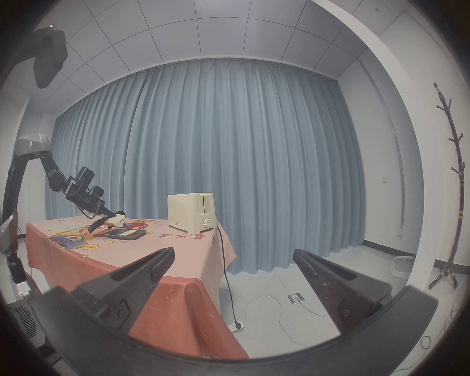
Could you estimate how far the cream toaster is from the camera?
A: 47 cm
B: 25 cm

A

